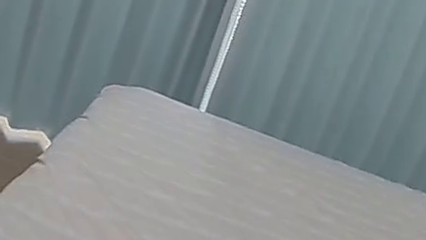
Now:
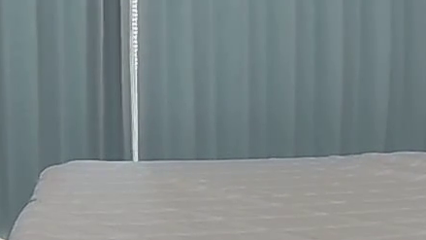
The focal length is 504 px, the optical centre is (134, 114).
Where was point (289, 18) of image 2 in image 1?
[413, 26]
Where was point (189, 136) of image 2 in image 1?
[265, 105]
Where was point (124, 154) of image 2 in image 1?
[194, 100]
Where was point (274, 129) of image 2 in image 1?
[352, 131]
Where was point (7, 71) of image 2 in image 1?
out of view
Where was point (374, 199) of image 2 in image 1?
out of view
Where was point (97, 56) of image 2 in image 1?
out of view
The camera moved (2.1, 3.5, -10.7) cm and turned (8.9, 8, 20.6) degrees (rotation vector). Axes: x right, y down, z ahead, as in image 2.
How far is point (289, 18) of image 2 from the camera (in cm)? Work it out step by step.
Same point in image 1: (413, 26)
Lens distortion: too large to triangulate
Depth ≈ 190.6 cm
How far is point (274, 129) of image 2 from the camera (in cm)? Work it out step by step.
Same point in image 1: (352, 131)
Lens distortion: too large to triangulate
Depth ≈ 196.8 cm
